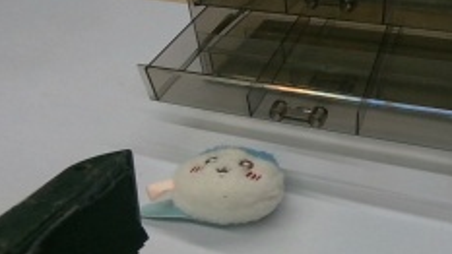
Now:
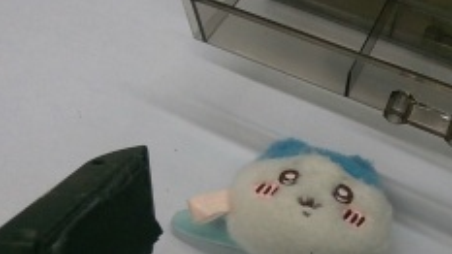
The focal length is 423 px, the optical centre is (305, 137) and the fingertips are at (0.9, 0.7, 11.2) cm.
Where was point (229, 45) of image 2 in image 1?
[174, 98]
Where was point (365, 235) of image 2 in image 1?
[262, 184]
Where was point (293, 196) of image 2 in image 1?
[213, 168]
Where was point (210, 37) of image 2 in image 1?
[161, 97]
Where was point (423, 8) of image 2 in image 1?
[303, 63]
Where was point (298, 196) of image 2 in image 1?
[216, 168]
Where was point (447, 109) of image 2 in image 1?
[307, 105]
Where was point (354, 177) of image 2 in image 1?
[254, 156]
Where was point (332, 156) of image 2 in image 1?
[242, 148]
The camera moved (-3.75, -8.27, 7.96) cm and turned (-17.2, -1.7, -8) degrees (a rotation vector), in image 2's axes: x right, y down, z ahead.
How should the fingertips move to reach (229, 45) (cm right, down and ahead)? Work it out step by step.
Same point in image 1: (174, 98)
Lens distortion: small
With the camera's turn undone = (174, 98) rotated by (17.2, 1.7, 8) degrees = (194, -56)
Disparity in y = -56 − 45 = -101 px
Pixels from centre = -56 − 137 = -193 px
Depth = (focal length × move down − pixels from centre × move ahead) / disparity = (423 × (-8.27) − (-193) × 7.96) / (-101) = (-3498.21 − (-1536.28)) / (-101) = -1961.93 / (-101) = 19.4 cm
Right of the camera = (x − centre x) × depth / focal length = (229 − 305) × 19.4 / 423 = -3.5 cm
Down from the camera = (y − centre y) × depth / focal length = (45 − 137) × 19.4 / 423 = -4.2 cm
From the fingertips = (right, down, depth) − fingertips = (-3.5, -4.2, 19.4) − (0.9, 0.7, 11.2) = (-4.4, -4.9, 8.2) cm
Between the fingers? no
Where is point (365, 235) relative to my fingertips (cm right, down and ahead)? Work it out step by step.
Same point in image 1: (262, 184)
Lens distortion: small
With the camera's turn undone = (262, 184) rotated by (17.2, 1.7, 8) degrees = (277, 51)
Disparity in y = 51 − 235 = -184 px
Pixels from centre = 51 − 137 = -86 px
Depth = (focal length × move down − pixels from centre × move ahead) / disparity = (423 × (-8.27) − (-86) × 7.96) / (-184) = (-3498.21 − (-684.56)) / (-184) = -2813.65 / (-184) = 15.3 cm
Right of the camera = (x − centre x) × depth / focal length = (365 − 305) × 15.3 / 423 = 2.2 cm
Down from the camera = (y − centre y) × depth / focal length = (235 − 137) × 15.3 / 423 = 3.5 cm
From the fingertips = (right, down, depth) − fingertips = (2.2, 3.5, 15.3) − (0.9, 0.7, 11.2) = (1.3, 2.8, 4.1) cm
Between the fingers? no
